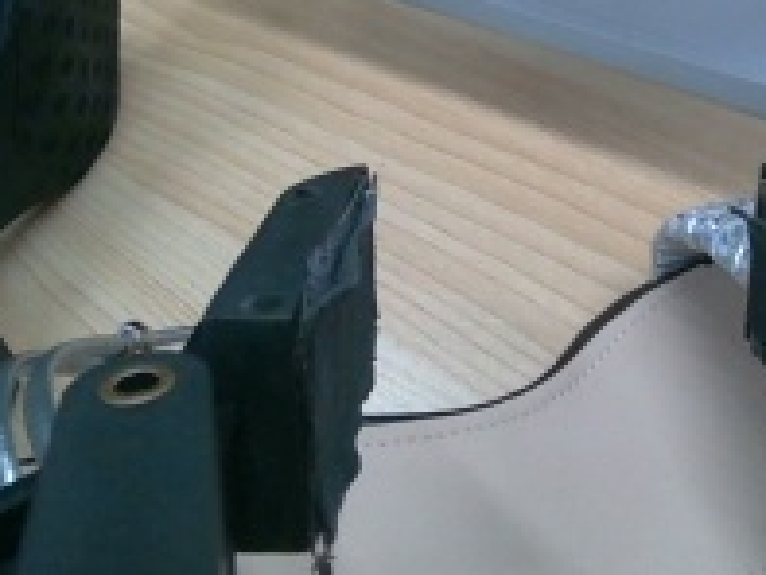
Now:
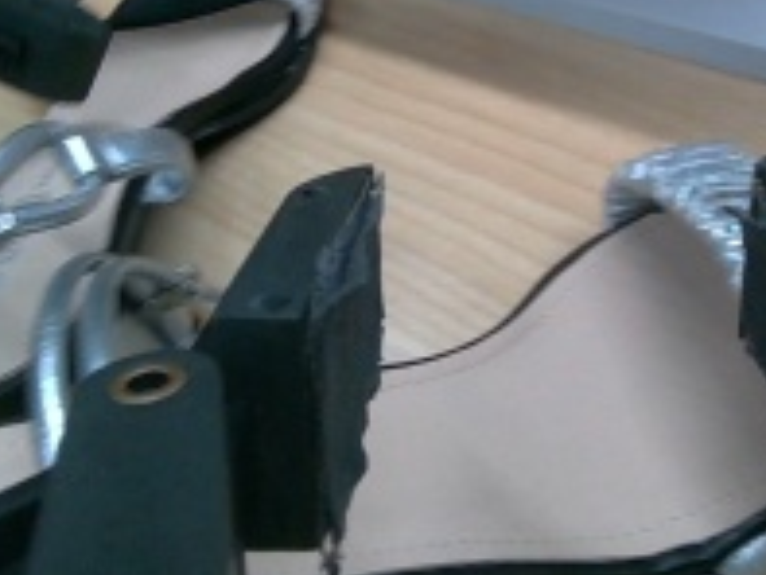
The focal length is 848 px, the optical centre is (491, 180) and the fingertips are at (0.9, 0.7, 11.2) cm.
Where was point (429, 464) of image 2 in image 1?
[470, 517]
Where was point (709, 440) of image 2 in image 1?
[758, 505]
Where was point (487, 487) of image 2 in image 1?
[528, 544]
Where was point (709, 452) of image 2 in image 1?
[758, 516]
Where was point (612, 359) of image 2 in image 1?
[659, 415]
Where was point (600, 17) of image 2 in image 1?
[648, 59]
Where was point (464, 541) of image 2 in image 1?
out of view
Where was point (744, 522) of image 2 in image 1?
out of view
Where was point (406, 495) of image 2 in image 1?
[445, 548]
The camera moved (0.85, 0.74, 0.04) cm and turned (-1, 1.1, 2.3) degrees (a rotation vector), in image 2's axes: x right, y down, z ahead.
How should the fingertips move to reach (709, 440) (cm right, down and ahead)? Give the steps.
Match in image 1: (758, 505)
Lens distortion: small
Without the rotation = (758, 505) rotated by (1, -1.1, -2.3) degrees = (751, 476)
Disparity in x = 751 - 709 = 42 px
Pixels from centre = 751 - 491 = 260 px
Depth = (focal length * move right - pixels from centre * move ahead) / disparity = (848 * 0.85 - 260 * 0.04) / 42 = (720.8 - 10.4) / 42 = 710.4 / 42 = 16.9 cm
Right of the camera = (x - centre x) * depth / focal length = (709 - 491) * 16.9 / 848 = 4.3 cm
Down from the camera = (y - centre y) * depth / focal length = (440 - 180) * 16.9 / 848 = 5.2 cm
From the fingertips = (right, down, depth) - fingertips = (4.3, 5.2, 16.9) - (0.9, 0.7, 11.2) = (3.4, 4.5, 5.7) cm
Between the fingers? no
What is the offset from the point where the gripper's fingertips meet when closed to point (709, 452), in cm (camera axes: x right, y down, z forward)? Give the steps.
Match in image 1: (758, 516)
Lens distortion: small
Without the rotation = (758, 516) rotated by (1, -1.1, -2.3) degrees = (751, 487)
Disparity in x = 751 - 709 = 42 px
Pixels from centre = 751 - 491 = 260 px
Depth = (focal length * move right - pixels from centre * move ahead) / disparity = (848 * 0.85 - 260 * 0.04) / 42 = (720.8 - 10.4) / 42 = 710.4 / 42 = 16.9 cm
Right of the camera = (x - centre x) * depth / focal length = (709 - 491) * 16.9 / 848 = 4.3 cm
Down from the camera = (y - centre y) * depth / focal length = (452 - 180) * 16.9 / 848 = 5.4 cm
From the fingertips = (right, down, depth) - fingertips = (4.3, 5.4, 16.9) - (0.9, 0.7, 11.2) = (3.4, 4.7, 5.7) cm
Between the fingers? no
